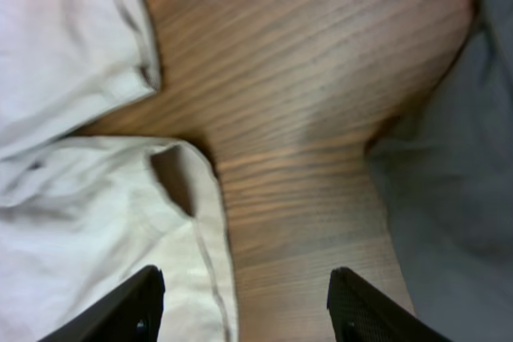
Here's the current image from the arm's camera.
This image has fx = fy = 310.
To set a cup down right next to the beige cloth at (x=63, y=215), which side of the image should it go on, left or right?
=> left
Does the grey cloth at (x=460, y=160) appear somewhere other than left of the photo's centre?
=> yes
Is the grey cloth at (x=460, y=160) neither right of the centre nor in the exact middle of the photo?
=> no
